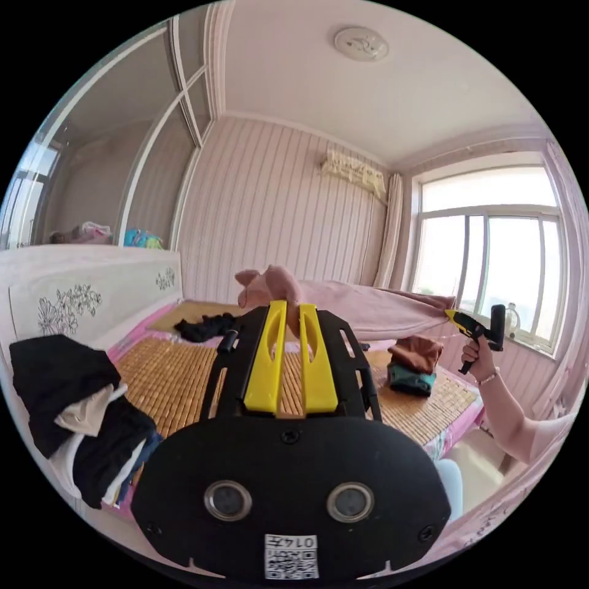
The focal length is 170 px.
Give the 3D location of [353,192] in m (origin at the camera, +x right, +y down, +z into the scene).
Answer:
(0.850, -1.647, 2.237)

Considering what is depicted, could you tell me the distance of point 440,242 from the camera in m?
1.857

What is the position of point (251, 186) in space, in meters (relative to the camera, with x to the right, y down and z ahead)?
(-0.587, -1.462, 1.870)

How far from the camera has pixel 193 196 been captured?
5.514 ft

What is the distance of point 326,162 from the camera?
6.213 ft

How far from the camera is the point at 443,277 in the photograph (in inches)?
72.15

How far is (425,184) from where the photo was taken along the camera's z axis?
1.922 m

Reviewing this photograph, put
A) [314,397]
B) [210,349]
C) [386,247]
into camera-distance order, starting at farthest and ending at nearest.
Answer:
[386,247], [210,349], [314,397]

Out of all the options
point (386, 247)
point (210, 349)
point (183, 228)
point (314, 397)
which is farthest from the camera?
point (386, 247)

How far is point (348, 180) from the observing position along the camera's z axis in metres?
2.137

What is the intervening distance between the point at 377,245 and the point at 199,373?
288.8 cm

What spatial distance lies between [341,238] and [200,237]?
1.937 m

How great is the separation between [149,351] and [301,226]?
2.146 m

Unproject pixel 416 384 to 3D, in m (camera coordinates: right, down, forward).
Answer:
(0.664, 0.465, 0.758)

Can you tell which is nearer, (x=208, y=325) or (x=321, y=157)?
(x=208, y=325)

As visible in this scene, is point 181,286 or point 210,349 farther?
point 181,286

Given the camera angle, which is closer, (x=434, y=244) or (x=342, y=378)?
(x=342, y=378)

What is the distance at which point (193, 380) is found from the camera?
2.295 feet

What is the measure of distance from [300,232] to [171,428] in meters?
2.323

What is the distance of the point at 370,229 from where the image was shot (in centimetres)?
248.3

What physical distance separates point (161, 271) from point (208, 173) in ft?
4.542

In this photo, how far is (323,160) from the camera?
6.455 feet

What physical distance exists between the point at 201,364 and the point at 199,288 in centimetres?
147.5
